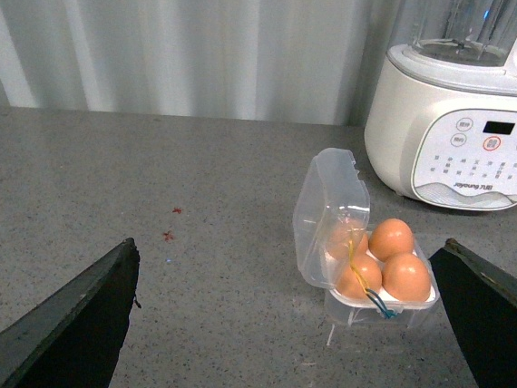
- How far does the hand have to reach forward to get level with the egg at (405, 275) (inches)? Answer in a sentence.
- Projected onto the approach axis, the distance from the fingertips to the egg at (405, 275) comes to 5.8 inches.
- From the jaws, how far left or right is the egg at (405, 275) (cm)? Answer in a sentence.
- To be in line with the egg at (405, 275), the fingertips should slide 12.2 centimetres to the right.
